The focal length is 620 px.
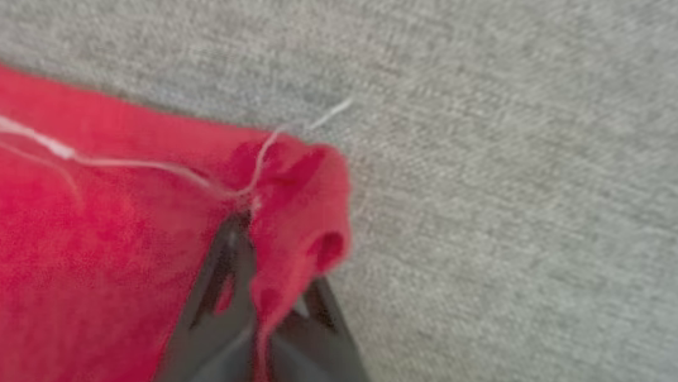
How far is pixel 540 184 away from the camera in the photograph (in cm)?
10.3

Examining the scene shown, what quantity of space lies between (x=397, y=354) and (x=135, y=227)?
0.05 meters

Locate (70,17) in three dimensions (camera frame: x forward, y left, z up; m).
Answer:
(0.092, 0.042, 0.028)

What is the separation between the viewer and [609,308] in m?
0.10

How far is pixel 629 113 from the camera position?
0.10 m

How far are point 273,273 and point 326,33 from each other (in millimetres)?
39

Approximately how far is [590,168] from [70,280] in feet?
0.27

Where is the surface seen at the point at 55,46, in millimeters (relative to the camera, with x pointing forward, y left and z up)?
(92, 45, 23)

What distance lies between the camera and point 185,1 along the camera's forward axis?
95 mm

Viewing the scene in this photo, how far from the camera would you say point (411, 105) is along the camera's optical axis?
0.10 meters

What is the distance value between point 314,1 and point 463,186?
3.7 centimetres

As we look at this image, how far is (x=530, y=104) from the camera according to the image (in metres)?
0.10

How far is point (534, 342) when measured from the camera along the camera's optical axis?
4.10 inches

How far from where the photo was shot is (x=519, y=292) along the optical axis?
0.10 m

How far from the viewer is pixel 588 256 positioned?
0.10 m

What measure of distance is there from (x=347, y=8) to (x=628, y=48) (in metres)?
0.04

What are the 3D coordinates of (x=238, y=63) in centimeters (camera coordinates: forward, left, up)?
(9.6, 1.6, 2.0)
